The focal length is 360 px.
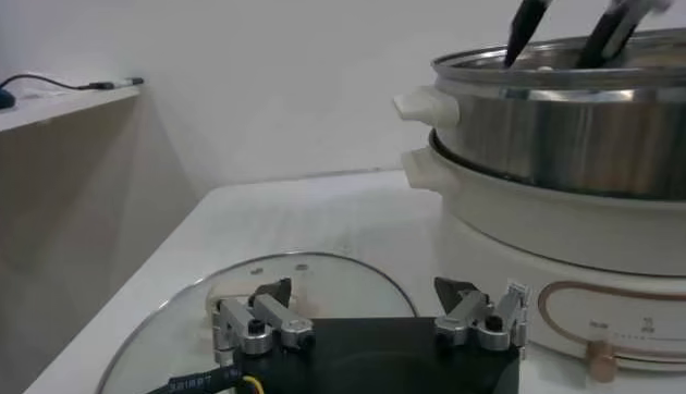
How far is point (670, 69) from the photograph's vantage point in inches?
7.10

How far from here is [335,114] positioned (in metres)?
0.664

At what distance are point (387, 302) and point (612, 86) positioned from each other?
255 mm

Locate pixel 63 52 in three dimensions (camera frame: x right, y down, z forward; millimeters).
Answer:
(-494, -254, 632)

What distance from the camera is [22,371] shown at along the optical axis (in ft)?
3.171

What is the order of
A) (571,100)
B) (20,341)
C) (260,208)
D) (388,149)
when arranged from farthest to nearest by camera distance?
(20,341) > (388,149) > (260,208) > (571,100)

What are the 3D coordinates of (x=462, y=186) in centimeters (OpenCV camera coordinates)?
(9.8, -0.8, 29.6)

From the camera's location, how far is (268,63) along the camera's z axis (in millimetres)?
631

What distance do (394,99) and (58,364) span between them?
1.336 ft

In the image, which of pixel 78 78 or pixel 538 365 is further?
pixel 78 78

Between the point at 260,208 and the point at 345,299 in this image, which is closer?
the point at 345,299

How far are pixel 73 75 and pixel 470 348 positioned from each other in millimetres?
789

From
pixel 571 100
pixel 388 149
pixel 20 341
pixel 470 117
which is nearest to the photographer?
pixel 571 100

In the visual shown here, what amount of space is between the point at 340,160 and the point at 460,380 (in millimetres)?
590

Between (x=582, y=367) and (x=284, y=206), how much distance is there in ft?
1.489

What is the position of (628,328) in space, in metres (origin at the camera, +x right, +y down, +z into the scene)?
(0.194, 0.089, 0.241)

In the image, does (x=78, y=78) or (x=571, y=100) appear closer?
(x=571, y=100)

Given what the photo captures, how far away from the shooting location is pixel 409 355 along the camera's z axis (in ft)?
0.466

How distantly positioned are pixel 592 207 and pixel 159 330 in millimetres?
391

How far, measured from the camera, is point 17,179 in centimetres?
73.0

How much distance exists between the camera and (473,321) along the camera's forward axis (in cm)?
15.7

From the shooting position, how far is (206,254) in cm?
49.5

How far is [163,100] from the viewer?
0.661 metres
